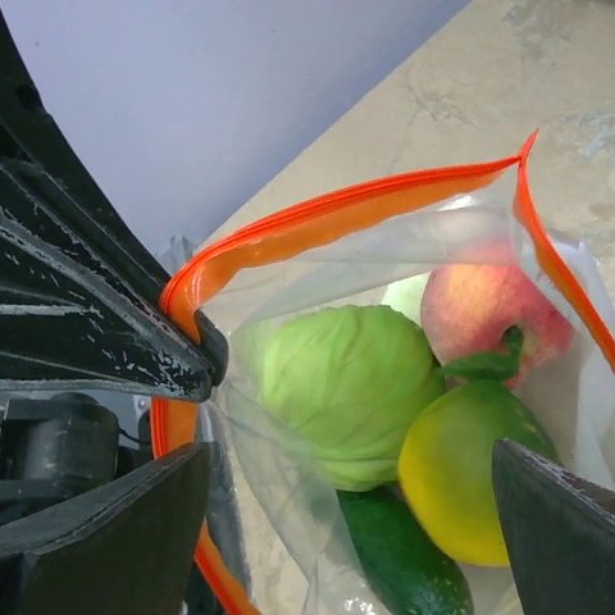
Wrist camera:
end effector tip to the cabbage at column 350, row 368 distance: 10.8 centimetres
